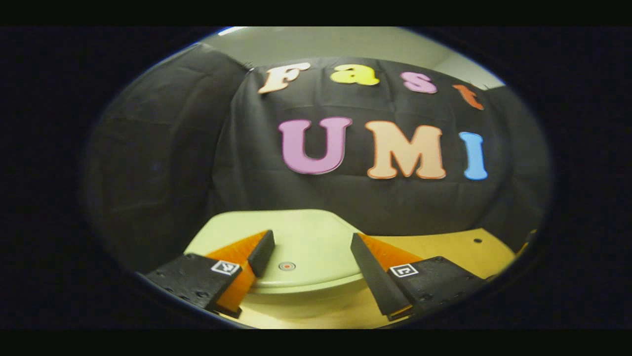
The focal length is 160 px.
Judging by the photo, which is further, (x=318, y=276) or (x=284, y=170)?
(x=284, y=170)

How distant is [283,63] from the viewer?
0.670 metres

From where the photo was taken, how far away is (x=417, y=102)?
527mm

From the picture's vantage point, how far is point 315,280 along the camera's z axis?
10.7cm

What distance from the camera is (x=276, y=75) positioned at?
671 mm

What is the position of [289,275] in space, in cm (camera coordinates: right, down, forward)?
(-2.3, 9.5, 11.1)

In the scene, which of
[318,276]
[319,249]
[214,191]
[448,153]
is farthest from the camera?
[214,191]

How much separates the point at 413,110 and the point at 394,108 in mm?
95

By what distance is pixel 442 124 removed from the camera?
0.495m

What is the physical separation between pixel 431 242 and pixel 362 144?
62.8cm

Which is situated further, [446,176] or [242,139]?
[242,139]

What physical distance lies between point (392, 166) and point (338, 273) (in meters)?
0.572

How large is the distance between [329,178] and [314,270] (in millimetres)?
547

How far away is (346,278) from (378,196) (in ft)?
1.850

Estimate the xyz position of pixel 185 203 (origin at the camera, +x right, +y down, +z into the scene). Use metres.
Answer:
(-0.582, 0.123, 0.506)

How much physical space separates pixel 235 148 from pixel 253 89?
406 millimetres

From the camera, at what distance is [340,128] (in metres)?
0.596

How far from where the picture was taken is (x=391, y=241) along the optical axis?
60.3 cm

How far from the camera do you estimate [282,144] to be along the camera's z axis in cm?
68.0

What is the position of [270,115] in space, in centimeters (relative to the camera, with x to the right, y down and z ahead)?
(-22.3, -35.5, 67.5)

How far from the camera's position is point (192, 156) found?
523mm

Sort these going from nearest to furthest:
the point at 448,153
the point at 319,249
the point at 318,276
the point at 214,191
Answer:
the point at 318,276
the point at 319,249
the point at 448,153
the point at 214,191

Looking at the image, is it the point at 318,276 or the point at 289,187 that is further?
the point at 289,187
